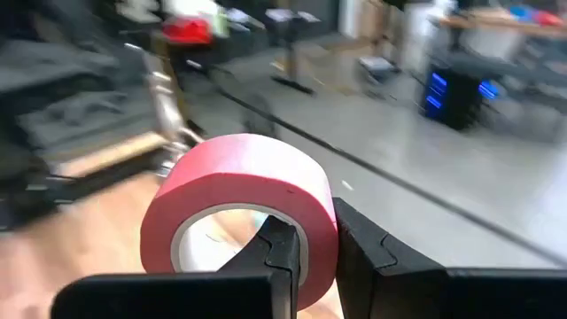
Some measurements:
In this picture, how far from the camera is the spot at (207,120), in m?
2.831 metres
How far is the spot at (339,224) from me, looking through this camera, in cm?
8.3 centimetres
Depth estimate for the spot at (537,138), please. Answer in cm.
240.8 centimetres
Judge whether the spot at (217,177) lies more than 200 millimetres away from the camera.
no
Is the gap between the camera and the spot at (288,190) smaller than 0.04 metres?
no
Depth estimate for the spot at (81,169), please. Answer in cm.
72.7 centimetres
